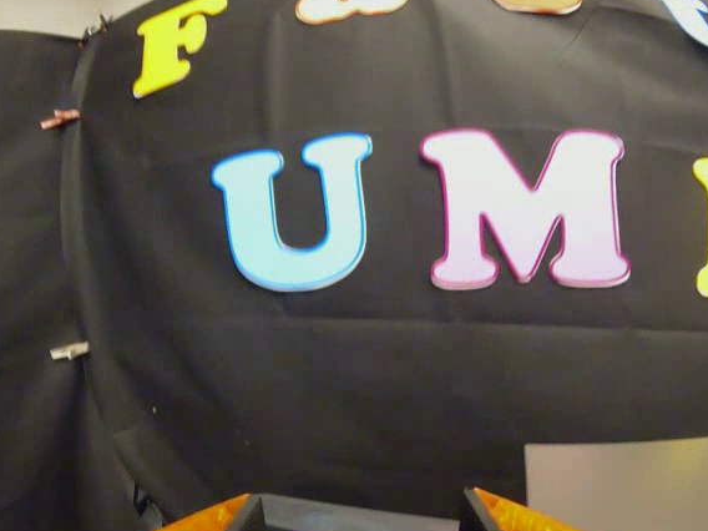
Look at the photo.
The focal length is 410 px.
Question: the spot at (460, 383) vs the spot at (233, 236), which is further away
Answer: the spot at (233, 236)

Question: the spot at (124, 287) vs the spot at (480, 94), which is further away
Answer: the spot at (124, 287)

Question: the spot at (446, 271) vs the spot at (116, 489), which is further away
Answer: the spot at (116, 489)

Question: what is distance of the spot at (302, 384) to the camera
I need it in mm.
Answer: ~781mm

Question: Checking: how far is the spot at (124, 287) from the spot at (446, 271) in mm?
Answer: ~755mm

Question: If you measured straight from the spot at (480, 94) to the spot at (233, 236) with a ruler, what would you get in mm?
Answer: ~560mm

